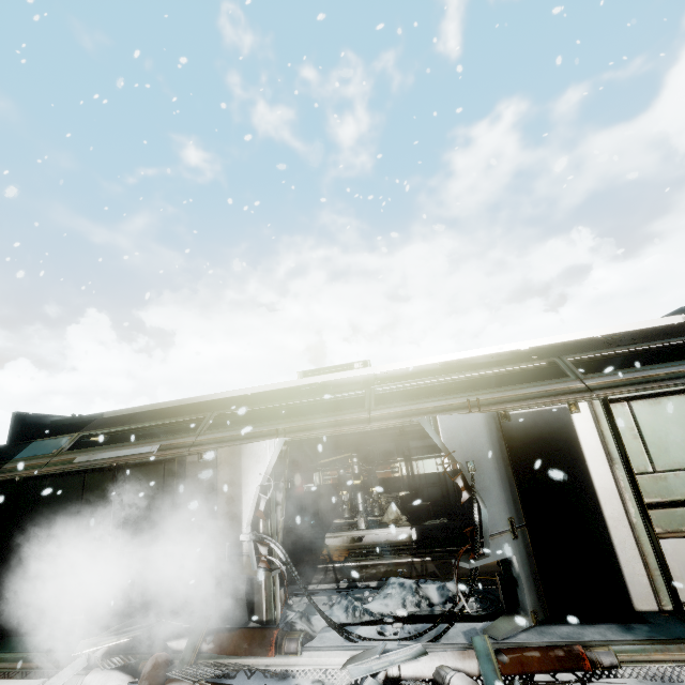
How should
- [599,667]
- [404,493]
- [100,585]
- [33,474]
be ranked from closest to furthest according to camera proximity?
[599,667], [100,585], [33,474], [404,493]

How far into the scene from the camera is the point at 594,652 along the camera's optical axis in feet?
12.1

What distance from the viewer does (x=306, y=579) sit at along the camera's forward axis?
28.1ft

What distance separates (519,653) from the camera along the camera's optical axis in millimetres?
3814

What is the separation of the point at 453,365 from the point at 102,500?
7782 millimetres

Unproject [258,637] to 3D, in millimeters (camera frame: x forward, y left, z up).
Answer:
(4609, 1131, -3968)

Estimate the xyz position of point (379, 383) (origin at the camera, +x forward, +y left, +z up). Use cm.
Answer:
(825, -89, -99)

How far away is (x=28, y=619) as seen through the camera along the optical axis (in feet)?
19.9

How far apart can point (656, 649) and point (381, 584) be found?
16.3 feet

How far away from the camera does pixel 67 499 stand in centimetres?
658

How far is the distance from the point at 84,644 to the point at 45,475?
10.8ft

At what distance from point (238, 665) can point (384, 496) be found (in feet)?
30.5

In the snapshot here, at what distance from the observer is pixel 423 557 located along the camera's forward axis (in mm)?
9055

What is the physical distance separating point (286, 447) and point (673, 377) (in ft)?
20.9

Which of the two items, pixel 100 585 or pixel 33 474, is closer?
pixel 100 585

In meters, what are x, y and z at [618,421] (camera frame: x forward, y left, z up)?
(4.93, -3.96, -1.13)

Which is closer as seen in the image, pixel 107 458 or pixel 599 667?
pixel 599 667

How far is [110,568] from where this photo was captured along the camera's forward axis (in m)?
6.00

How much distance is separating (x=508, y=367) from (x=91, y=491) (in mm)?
8290

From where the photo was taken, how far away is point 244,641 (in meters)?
4.63

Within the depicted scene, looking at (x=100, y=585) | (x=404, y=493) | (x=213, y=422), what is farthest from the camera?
(x=404, y=493)

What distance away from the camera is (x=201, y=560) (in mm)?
5902

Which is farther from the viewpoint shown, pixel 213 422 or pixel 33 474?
pixel 213 422
